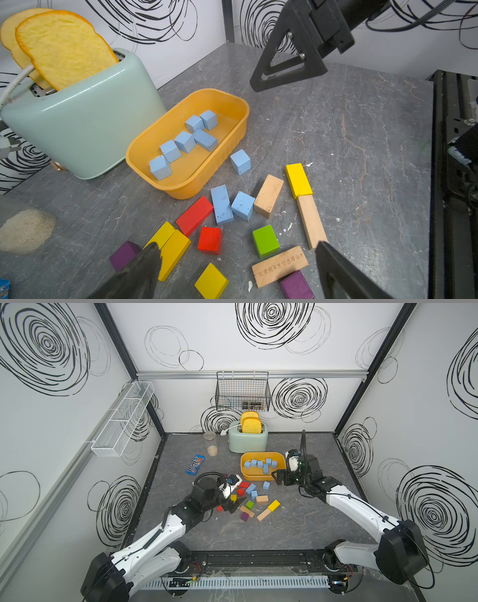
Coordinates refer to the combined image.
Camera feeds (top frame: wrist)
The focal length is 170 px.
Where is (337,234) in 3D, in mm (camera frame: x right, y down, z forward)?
(154, 121, 257)

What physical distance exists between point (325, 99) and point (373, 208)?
0.278 meters

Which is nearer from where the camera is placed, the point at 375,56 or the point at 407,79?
the point at 407,79

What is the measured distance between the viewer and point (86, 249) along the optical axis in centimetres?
27.7

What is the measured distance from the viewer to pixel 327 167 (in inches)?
12.90

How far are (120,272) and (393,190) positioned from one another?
38.8 cm

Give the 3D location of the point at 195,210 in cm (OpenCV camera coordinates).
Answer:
(-7.2, 9.6, 28.5)

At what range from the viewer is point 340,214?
0.274 meters

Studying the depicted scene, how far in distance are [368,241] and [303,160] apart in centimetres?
15.5

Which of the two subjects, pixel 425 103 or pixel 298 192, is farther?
pixel 425 103

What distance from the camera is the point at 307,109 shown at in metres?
0.434

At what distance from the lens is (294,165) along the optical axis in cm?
32.0

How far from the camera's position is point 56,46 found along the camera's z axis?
25.5 cm

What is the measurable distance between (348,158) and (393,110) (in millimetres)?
201

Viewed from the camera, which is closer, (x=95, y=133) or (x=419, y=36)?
(x=95, y=133)

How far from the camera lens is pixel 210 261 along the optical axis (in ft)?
0.823

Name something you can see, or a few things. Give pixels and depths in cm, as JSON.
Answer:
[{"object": "toaster", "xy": [90, 116], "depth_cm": 28.9}]

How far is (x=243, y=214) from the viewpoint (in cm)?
26.0
